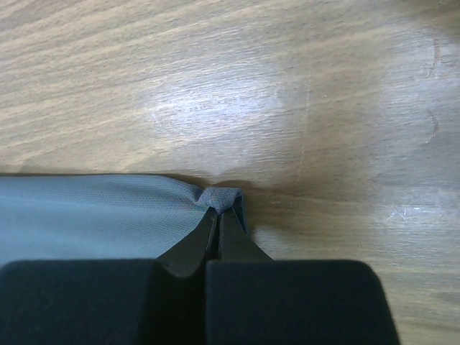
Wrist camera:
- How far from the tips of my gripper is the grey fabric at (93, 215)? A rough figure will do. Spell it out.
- nine centimetres
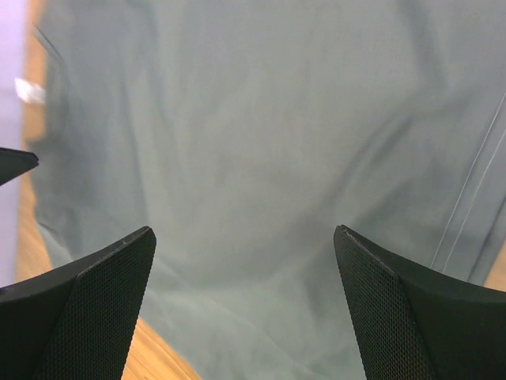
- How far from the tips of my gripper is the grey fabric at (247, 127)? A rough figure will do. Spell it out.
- thirteen centimetres
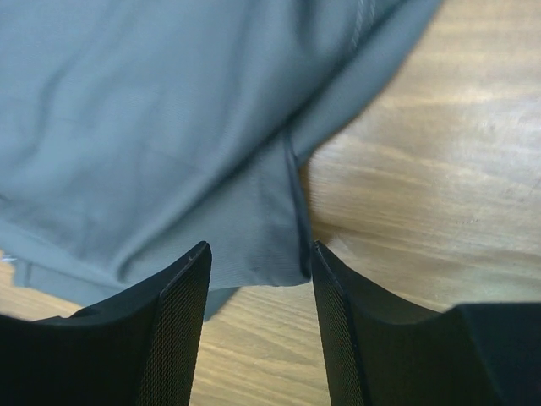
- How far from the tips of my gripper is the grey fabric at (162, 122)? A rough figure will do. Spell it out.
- ten centimetres
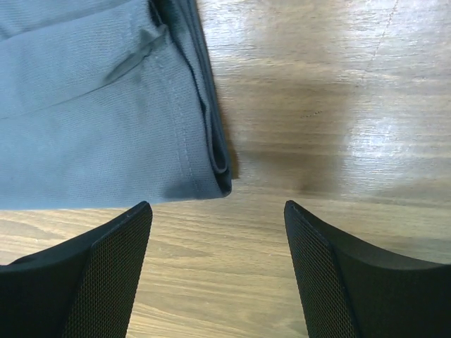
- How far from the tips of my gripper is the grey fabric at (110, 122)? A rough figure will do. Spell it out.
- eight centimetres
